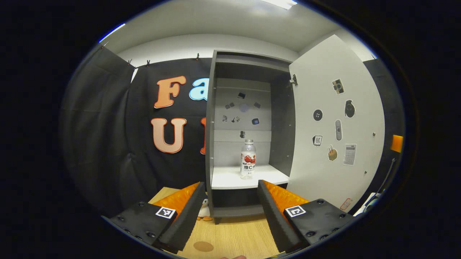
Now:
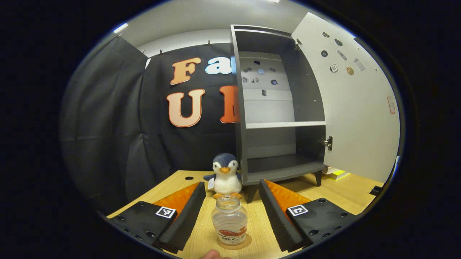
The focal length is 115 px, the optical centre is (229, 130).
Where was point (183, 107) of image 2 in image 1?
[166, 134]
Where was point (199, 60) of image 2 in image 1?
[184, 80]
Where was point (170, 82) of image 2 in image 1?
[154, 105]
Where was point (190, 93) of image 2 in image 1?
[172, 121]
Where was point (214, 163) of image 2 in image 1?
hidden
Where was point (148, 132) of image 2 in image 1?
[135, 152]
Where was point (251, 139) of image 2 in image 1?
hidden
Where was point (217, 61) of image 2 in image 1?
[203, 83]
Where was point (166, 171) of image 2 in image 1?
[154, 187]
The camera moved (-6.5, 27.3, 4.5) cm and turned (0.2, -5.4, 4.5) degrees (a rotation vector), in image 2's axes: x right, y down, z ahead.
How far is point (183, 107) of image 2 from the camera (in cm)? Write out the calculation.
In image 1: (166, 134)
Lens distortion: too large to triangulate
Estimated depth ≈ 81.3 cm
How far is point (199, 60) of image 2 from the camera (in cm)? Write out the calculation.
In image 1: (184, 80)
Lens distortion: too large to triangulate
Estimated depth ≈ 84.8 cm
